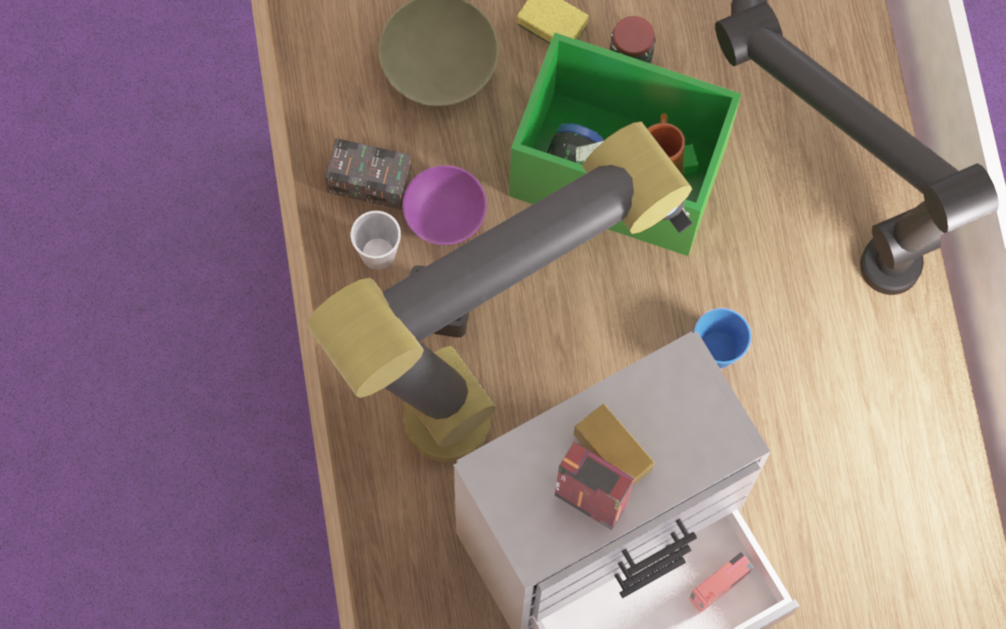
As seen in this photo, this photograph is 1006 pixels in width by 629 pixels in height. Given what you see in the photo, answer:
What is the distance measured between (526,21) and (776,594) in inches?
39.98

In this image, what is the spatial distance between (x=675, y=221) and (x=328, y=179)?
0.63m

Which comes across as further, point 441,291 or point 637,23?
point 637,23

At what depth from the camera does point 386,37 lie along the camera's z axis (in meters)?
3.92

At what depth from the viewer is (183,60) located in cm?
491.3

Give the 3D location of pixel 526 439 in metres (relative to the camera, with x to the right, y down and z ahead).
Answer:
(0.031, 0.169, 3.308)

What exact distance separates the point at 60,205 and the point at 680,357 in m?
1.87

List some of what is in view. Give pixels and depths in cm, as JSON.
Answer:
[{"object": "cup", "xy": [376, 239], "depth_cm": 386.8}]

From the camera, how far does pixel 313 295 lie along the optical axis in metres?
3.85

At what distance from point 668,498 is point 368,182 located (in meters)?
0.82

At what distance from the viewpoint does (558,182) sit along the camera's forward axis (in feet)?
12.32

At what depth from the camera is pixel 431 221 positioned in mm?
3877

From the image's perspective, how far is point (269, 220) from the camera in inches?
189.75

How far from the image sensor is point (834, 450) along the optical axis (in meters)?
3.78

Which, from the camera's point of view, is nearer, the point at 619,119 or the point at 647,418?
the point at 647,418

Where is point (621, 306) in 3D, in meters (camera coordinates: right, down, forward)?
(0.186, -0.013, 3.846)

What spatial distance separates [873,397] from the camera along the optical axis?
12.497 feet

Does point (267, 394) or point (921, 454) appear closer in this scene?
point (921, 454)
